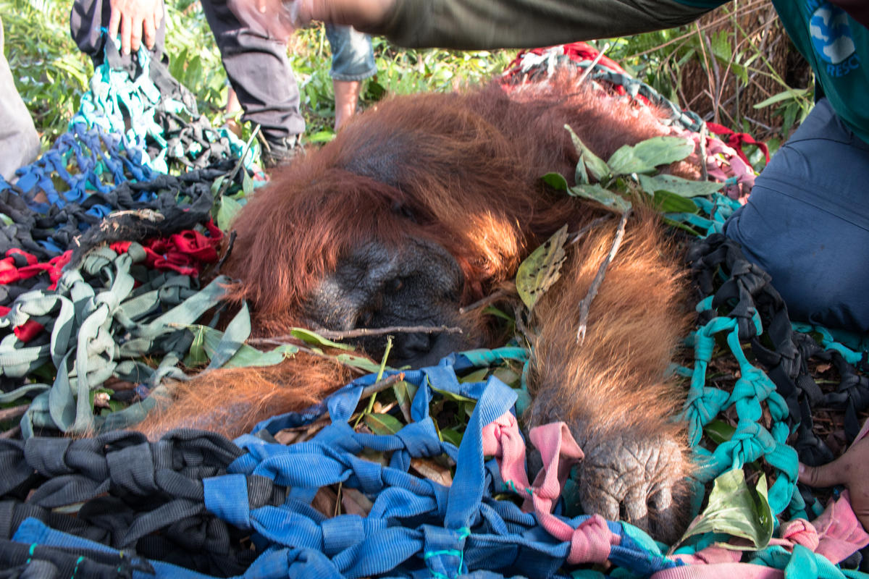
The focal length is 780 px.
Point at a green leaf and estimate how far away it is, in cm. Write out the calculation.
Pixel: (239, 357)
Edges: (191, 345), (296, 352)
Size in pixels = √((296 − 191)² + (352 − 345)²) = 105 px
Actual size ≈ 13.2 cm
Depth = focal length × actual size ÷ size in pixels = 780 × 13.2 ÷ 105 = 98.1 cm
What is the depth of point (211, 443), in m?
0.738
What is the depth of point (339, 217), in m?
0.975
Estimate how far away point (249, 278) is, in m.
1.000
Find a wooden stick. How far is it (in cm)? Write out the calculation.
Pixel: (359, 332)
Edges: (248, 341), (458, 327)
Size in pixels = √((458 − 248)² + (341 − 327)²) = 210 px
Actual size ≈ 25.8 cm
Depth = focal length × actual size ÷ size in pixels = 780 × 25.8 ÷ 210 = 95.8 cm
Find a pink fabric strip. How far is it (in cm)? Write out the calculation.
Pixel: (548, 483)
Edges: (501, 416), (604, 561)
Size in pixels = √((604 − 501)² + (561 − 416)²) = 178 px
Actual size ≈ 17.6 cm
Depth = focal length × actual size ÷ size in pixels = 780 × 17.6 ÷ 178 = 77.1 cm
